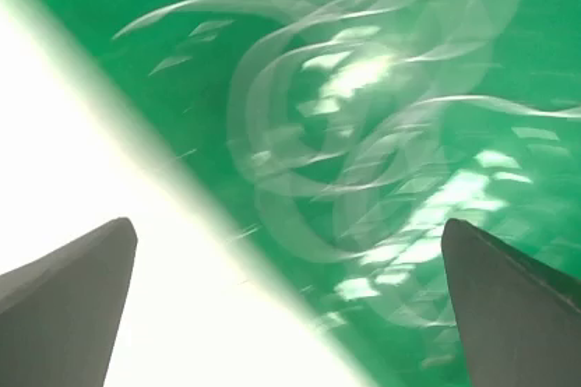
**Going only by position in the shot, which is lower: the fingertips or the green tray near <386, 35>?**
the fingertips

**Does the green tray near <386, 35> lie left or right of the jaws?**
right

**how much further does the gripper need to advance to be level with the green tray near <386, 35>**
16.9 centimeters

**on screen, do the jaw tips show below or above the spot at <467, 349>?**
above

